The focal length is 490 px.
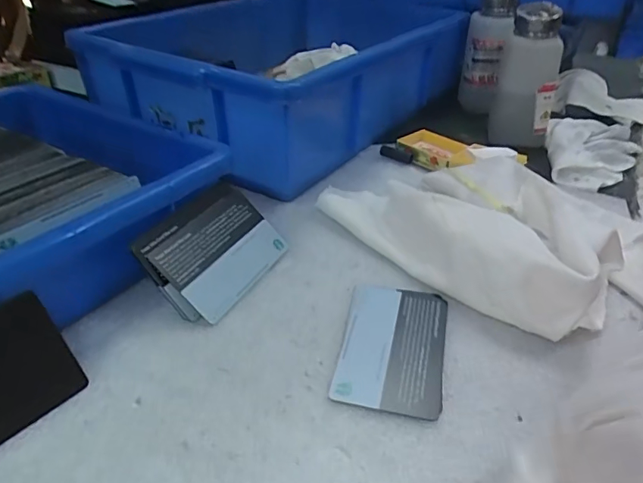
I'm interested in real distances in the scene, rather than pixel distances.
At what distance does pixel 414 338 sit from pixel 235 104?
0.677 ft

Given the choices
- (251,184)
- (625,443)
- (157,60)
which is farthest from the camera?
(251,184)

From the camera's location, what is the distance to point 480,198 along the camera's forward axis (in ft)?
1.080

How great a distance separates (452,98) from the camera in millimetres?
551

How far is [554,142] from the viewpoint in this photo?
0.440 m

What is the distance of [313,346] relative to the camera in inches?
10.45

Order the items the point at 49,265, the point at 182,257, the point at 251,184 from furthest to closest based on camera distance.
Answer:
the point at 251,184 > the point at 182,257 > the point at 49,265

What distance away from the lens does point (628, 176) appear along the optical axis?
42.2 cm

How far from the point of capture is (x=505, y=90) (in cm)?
45.2

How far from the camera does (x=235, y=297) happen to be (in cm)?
29.4

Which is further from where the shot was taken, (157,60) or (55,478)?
(157,60)

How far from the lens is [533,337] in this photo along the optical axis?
26.6 centimetres

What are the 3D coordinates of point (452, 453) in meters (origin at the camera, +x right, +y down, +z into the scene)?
(0.059, 0.095, 0.217)

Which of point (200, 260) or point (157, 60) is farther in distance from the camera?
point (157, 60)

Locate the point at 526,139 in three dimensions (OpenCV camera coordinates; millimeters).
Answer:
(204, -101, 472)

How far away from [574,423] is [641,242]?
222 mm

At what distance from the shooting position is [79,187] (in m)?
0.284

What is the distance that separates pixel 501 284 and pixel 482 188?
99 millimetres

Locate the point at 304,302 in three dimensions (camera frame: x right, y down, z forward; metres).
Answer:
(-0.010, 0.037, 0.298)

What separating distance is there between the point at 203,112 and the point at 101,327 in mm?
182

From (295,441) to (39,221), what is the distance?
0.172 meters

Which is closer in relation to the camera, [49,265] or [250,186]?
[49,265]

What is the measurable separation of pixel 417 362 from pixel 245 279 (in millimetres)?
117
